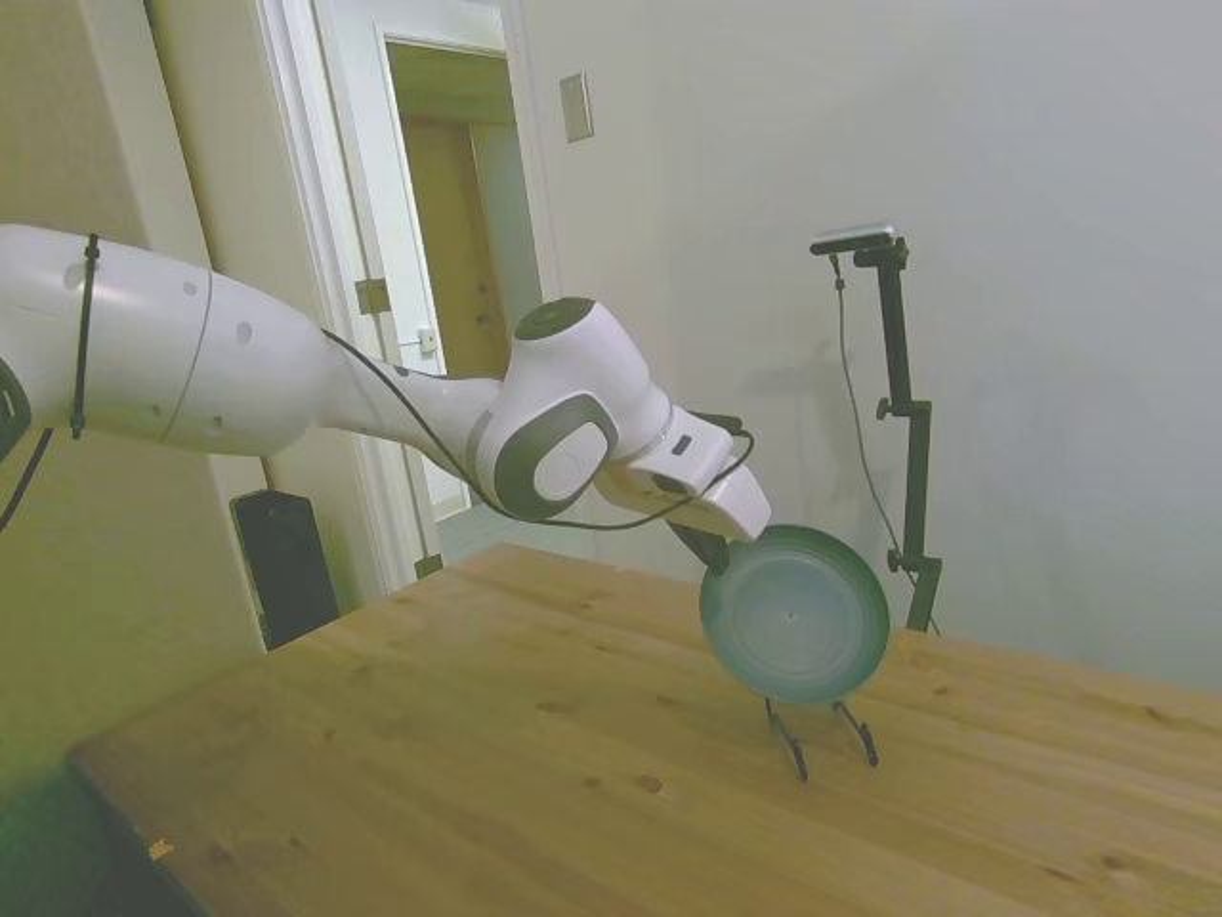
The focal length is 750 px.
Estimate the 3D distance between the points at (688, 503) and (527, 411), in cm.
19.1
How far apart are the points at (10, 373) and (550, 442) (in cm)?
31.9
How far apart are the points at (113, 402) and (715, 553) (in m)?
0.54
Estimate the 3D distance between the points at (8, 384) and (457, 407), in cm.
32.4
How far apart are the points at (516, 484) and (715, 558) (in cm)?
28.0
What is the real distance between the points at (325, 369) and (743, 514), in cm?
35.6
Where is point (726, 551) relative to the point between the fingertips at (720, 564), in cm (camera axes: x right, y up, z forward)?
0.4, 1.6, -1.6
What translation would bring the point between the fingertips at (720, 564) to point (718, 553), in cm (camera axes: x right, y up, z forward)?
-0.6, 1.6, -2.8
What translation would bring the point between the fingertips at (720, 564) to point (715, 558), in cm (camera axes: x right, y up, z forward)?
-1.0, 1.0, -3.1
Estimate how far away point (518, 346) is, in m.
0.59
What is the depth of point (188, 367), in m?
0.41
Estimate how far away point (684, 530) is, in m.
0.76
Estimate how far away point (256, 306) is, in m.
0.44
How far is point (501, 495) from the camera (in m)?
0.58
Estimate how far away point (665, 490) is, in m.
0.65
